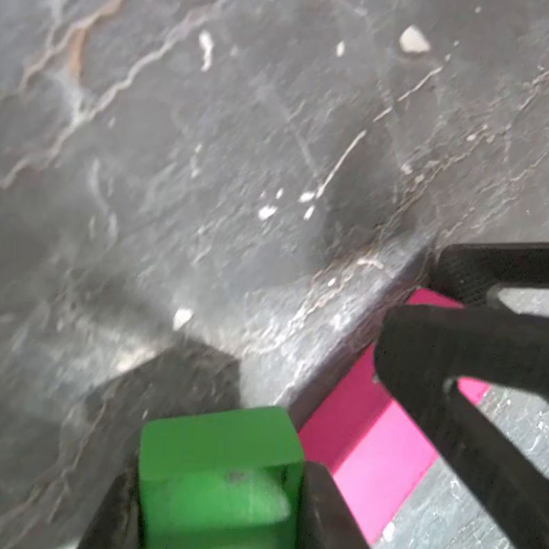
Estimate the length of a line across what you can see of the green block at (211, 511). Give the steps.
Actual size ≈ 2.7 cm
Edges: (141, 516), (298, 505)
Apparent size = √((298 − 141)² + (516 − 505)²) = 157 px
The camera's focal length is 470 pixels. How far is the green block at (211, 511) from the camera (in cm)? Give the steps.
Distance from the camera = focal length × actual size / apparent size = 470 × 2.7 / 157 = 8.1 cm
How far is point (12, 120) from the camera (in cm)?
6.9
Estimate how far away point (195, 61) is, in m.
0.080
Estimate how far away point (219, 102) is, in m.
0.083
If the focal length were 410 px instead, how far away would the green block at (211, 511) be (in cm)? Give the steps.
Distance from the camera = focal length × actual size / apparent size = 410 × 2.7 / 157 = 7.1 cm
